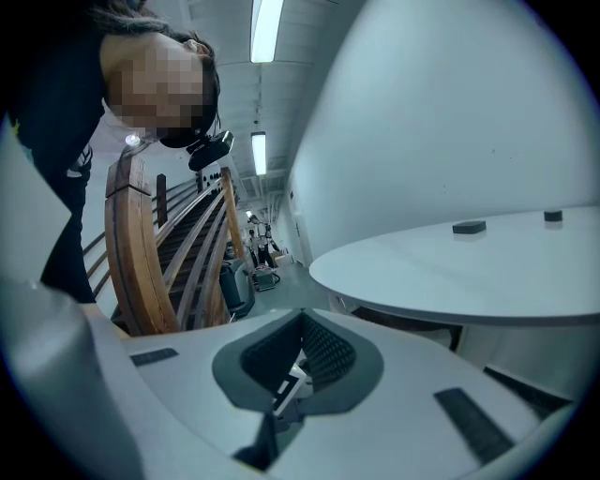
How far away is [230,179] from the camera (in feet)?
7.718

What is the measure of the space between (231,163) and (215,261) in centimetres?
191.4

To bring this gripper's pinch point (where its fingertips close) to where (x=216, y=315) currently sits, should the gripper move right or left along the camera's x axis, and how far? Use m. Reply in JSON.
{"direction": "left", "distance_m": 0.807}

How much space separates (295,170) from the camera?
2.465 meters

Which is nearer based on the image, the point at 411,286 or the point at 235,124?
the point at 411,286

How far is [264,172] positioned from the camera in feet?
8.997

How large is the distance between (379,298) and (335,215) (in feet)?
4.704

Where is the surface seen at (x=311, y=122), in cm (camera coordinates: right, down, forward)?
(8.1, -138.1, 140.6)

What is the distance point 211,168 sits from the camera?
5.563 meters

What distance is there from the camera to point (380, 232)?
0.924 meters

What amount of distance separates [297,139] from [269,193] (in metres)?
2.250

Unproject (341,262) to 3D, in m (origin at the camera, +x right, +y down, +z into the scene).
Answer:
(0.082, 0.052, 0.308)

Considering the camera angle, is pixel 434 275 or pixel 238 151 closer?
pixel 434 275

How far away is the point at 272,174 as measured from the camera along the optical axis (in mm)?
3144

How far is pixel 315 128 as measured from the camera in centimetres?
137.6

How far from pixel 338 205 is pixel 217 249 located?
148.7 centimetres

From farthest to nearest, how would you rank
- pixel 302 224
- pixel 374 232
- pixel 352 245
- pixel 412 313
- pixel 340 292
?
pixel 302 224
pixel 374 232
pixel 352 245
pixel 340 292
pixel 412 313

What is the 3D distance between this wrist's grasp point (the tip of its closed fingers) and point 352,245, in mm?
446

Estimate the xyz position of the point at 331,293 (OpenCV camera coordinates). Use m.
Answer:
(0.035, 0.073, 0.180)

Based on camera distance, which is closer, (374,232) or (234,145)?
(374,232)

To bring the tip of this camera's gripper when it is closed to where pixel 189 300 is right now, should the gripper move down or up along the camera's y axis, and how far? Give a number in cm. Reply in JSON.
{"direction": "down", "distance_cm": 31.8}

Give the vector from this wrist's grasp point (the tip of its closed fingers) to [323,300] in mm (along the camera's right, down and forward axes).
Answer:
(259, 766, 1679)

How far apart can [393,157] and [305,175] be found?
160.8 centimetres

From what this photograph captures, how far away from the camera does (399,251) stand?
0.870 feet

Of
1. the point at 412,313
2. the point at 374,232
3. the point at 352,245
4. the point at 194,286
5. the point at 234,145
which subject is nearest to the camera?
the point at 412,313

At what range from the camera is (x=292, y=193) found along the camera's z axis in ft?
10.335

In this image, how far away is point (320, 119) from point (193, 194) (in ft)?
14.052
